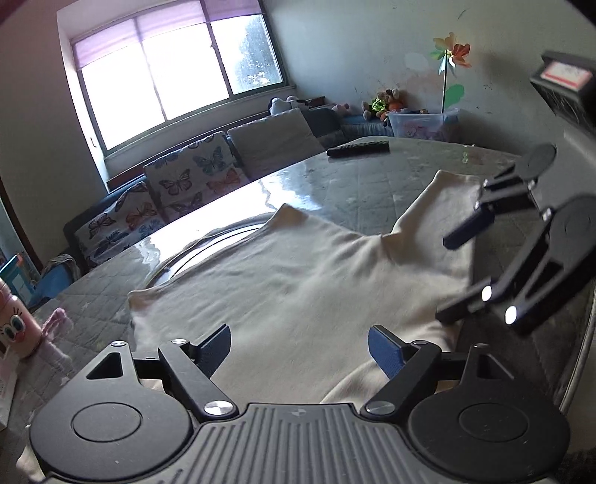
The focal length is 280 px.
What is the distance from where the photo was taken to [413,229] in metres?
0.307

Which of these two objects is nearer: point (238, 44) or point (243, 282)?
point (243, 282)

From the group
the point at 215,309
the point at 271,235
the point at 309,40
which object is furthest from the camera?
the point at 309,40

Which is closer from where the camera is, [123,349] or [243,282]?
[123,349]

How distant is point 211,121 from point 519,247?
2.766m

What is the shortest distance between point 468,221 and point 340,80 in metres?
2.501

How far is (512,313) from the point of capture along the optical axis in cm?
10.7

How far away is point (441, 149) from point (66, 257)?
6.456ft

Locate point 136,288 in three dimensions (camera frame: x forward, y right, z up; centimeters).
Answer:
(38.1, -26.0, -4.6)

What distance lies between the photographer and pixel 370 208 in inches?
15.43

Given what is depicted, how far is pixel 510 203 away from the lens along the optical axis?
0.165 m

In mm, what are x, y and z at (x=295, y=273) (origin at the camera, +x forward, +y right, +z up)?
(306, -5, -16)

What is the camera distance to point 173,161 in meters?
1.626

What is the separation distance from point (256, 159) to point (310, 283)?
1.790m

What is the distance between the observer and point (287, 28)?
2.181m

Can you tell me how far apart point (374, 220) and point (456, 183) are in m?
0.163

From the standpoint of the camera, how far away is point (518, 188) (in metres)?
0.153

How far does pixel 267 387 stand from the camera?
185 mm

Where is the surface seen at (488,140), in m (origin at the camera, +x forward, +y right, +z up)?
(1.273, 1.145, 0.726)

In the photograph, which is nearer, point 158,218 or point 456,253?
point 456,253

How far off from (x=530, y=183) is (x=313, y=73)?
285.3 cm

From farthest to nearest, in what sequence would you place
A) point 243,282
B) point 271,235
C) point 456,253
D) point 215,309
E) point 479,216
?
1. point 271,235
2. point 243,282
3. point 215,309
4. point 456,253
5. point 479,216

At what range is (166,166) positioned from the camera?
1.615 metres
